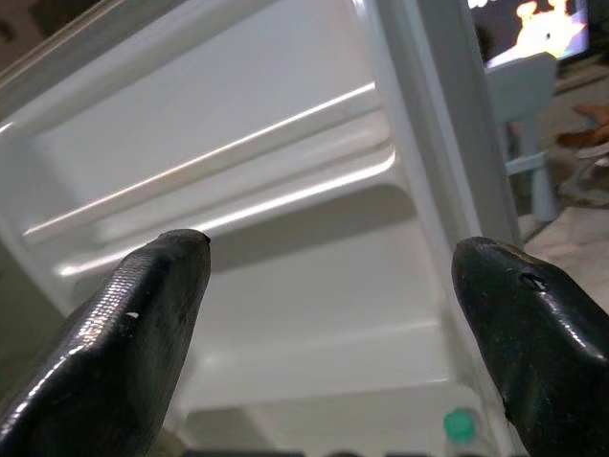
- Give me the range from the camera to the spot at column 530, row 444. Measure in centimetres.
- 7.0 centimetres
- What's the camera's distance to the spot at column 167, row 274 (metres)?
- 0.071 metres
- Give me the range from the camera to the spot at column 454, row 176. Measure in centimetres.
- 28.3 centimetres
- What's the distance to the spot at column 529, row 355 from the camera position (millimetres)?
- 68 millimetres
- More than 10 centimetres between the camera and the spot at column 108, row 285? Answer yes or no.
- No
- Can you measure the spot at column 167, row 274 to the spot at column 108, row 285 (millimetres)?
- 10 millimetres
